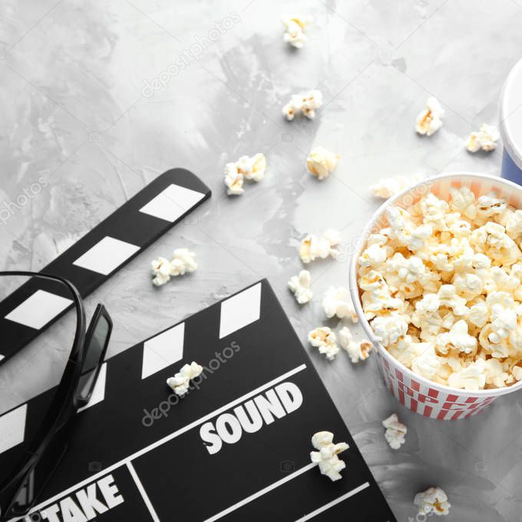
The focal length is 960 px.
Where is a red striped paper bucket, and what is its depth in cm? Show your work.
Position in the image: (435, 391)
Endpoints: (424, 415), (516, 184)
Size in pixels = √((516 - 424)² + (415 - 184)²) = 249 px
Actual size ≈ 15.2 cm
Distance from the camera = focal length × actual size / size in pixels = 960 × 15.2 / 249 = 58.6 cm
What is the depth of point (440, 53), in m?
0.77
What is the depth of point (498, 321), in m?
0.56
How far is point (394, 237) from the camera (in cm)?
58.9
